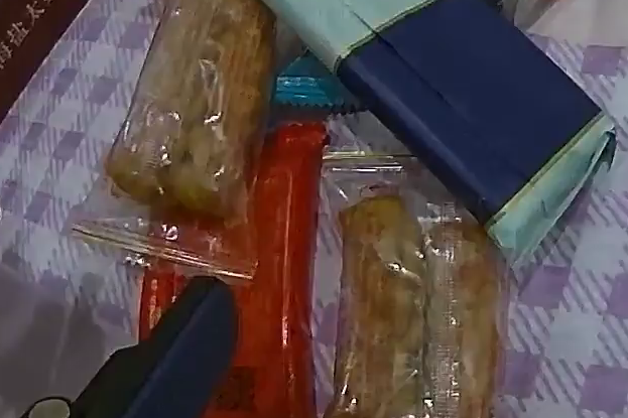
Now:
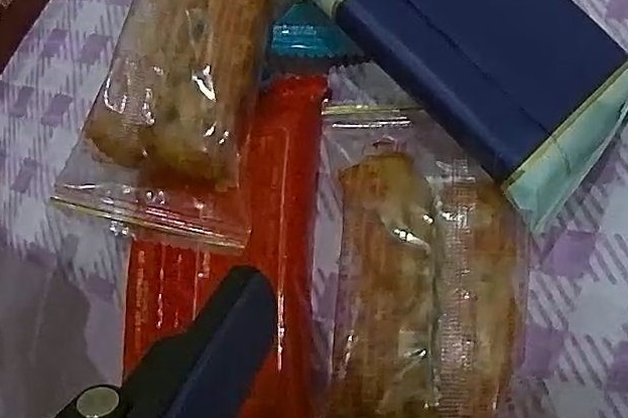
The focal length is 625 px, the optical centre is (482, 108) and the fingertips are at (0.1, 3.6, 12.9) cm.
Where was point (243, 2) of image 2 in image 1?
[251, 55]
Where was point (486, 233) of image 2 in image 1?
[471, 267]
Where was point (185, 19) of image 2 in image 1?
[198, 69]
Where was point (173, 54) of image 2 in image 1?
[188, 101]
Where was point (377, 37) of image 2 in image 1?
[374, 91]
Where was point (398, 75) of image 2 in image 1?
[392, 124]
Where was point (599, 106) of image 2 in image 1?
[572, 154]
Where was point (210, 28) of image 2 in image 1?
[220, 78]
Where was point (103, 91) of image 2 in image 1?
[122, 132]
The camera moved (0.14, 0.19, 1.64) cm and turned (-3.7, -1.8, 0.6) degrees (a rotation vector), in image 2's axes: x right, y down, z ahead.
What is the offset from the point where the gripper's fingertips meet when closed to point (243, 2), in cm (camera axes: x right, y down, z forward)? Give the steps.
In image 1: (251, 55)
Lens distortion: large, but it mostly cancels out here
With the camera's turn undone = (251, 55) rotated by (3.7, 1.8, -0.6) degrees = (271, 17)
Disparity in x = 271 - 243 = 28 px
Pixels from centre = 271 - 482 = -211 px
Depth = (focal length * move right - pixels from centre * move ahead) / disparity = (625 * 0.14 - (-211) * 1.64) / 28 = (87.5 - (-346.04)) / 28 = 433.54 / 28 = 15.5 cm
Right of the camera: about -6.3 cm
Down from the camera: about -2.8 cm
Offset = (right, down, depth) - fingertips = (-6.3, -2.8, 15.5) - (0.1, 3.6, 12.9) = (-6.4, -6.4, 2.6) cm
Between the fingers? no
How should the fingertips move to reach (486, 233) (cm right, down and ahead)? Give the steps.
In image 1: (471, 267)
Lens distortion: small
With the camera's turn undone = (471, 267) rotated by (3.7, 1.8, -0.6) degrees = (492, 225)
Disparity in y = 225 - 233 = -8 px, too small to triangulate
Depth by eye: about 13.7 cm
Right of the camera = (x - centre x) * depth / focal length = (486 - 482) * 13.7 / 625 = 0.1 cm
Down from the camera = (y - centre y) * depth / focal length = (233 - 108) * 13.7 / 625 = 2.7 cm
Offset = (right, down, depth) - fingertips = (0.1, 2.7, 13.7) - (0.1, 3.6, 12.9) = (0.0, -0.9, 0.8) cm
Between the fingers? maybe
